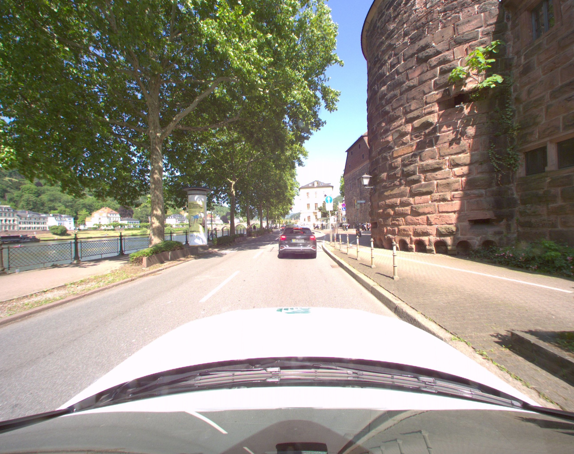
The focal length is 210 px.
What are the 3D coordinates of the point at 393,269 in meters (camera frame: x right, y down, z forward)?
(2.95, 1.22, 6.17)

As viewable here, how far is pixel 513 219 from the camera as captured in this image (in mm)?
7388

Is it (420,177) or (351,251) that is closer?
(420,177)

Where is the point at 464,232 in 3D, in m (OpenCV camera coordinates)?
(6.35, 0.24, 7.86)

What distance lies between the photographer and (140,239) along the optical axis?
14.0 meters

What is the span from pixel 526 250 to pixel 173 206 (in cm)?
2398

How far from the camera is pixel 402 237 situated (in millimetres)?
9488

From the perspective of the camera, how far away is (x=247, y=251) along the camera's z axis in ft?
42.5

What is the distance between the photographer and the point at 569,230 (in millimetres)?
5976

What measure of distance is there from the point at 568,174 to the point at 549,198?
2.45 feet

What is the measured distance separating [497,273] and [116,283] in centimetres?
1034

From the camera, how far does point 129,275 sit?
7386 millimetres

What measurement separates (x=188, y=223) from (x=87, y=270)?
677 cm

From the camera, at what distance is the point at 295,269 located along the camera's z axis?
7426 mm

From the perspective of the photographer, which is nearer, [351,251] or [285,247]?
[285,247]

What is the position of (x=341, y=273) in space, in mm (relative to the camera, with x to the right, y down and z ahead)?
(1635, 1523, 6975)

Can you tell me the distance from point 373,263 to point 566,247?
489 centimetres

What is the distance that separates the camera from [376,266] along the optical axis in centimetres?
682

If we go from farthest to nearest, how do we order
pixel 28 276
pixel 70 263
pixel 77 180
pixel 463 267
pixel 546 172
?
pixel 77 180, pixel 70 263, pixel 28 276, pixel 546 172, pixel 463 267

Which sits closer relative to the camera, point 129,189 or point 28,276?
point 28,276

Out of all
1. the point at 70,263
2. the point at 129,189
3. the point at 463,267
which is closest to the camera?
the point at 463,267

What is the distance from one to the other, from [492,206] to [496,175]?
1070mm

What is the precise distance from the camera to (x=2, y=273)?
23.9ft
